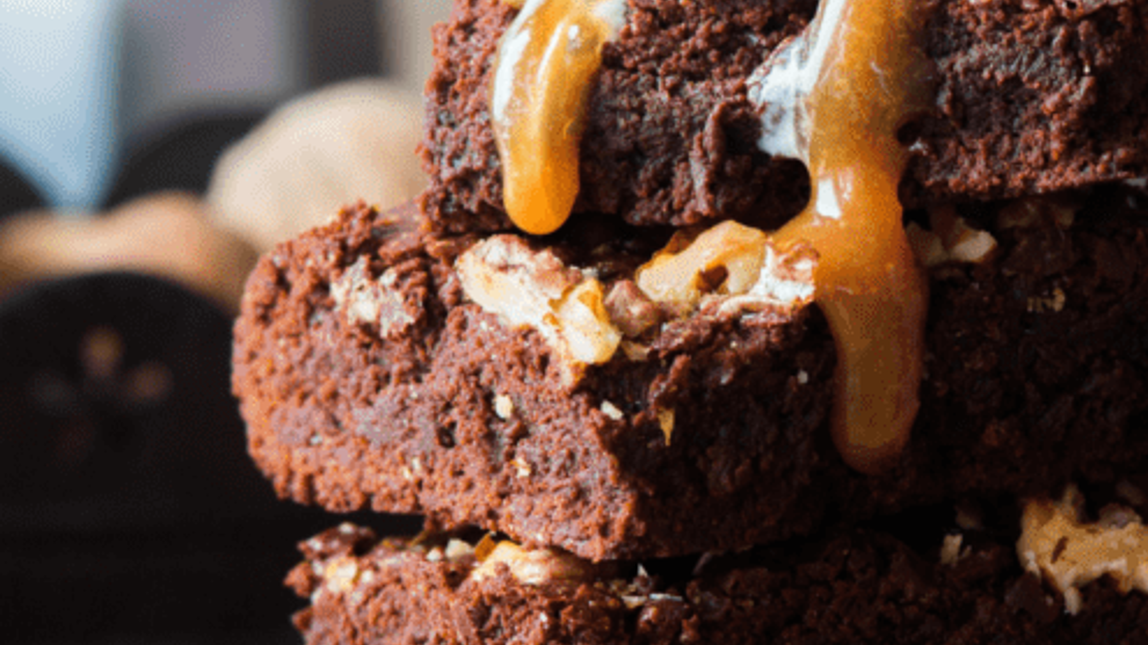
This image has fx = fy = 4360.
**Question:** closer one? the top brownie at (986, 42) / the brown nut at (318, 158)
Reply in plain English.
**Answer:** Depth-wise, of the top brownie at (986, 42) and the brown nut at (318, 158), the nearer is the top brownie.

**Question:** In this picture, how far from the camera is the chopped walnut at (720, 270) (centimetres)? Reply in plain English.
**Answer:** The chopped walnut at (720, 270) sits 32.5 cm from the camera.

